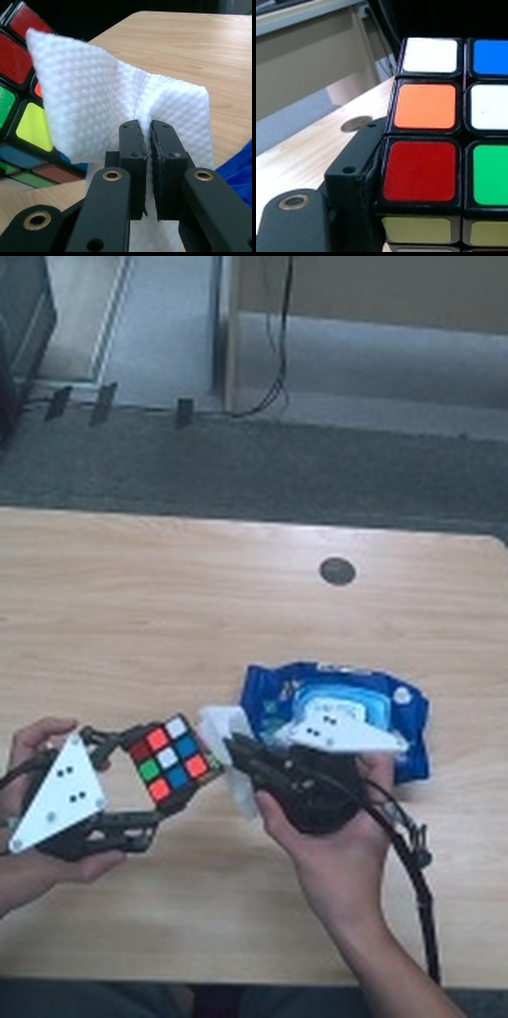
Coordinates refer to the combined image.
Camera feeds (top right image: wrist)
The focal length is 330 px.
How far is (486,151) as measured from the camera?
0.247 feet

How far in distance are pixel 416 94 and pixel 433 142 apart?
1.6 cm

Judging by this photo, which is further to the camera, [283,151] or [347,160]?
[283,151]

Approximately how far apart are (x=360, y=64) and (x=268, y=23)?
54.7 cm

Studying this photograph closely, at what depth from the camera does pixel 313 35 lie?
5.852 feet

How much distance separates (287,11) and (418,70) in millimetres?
1720

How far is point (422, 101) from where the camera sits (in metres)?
0.088

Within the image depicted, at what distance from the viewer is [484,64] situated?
0.092 m

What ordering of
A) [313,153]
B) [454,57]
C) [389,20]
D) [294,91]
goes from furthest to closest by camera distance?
[294,91] → [389,20] → [313,153] → [454,57]

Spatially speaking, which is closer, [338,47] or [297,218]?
[297,218]

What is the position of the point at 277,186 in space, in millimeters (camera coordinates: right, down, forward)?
(-118, 72, 423)

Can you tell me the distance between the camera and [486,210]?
6.6cm

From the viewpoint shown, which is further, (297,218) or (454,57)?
(454,57)

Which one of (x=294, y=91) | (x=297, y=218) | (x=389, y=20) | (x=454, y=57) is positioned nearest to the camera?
(x=297, y=218)

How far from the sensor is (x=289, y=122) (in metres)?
2.054

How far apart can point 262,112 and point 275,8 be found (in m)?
0.630

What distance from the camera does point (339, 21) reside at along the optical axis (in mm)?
1866

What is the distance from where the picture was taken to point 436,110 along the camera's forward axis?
8.6 centimetres

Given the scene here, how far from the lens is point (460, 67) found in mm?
93

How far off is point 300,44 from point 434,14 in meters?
0.686

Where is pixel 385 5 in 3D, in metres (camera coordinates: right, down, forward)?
(0.021, -0.528, 1.481)

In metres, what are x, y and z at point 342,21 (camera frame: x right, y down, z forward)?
(-0.197, -0.563, 1.881)

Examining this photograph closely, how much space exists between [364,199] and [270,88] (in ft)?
5.535
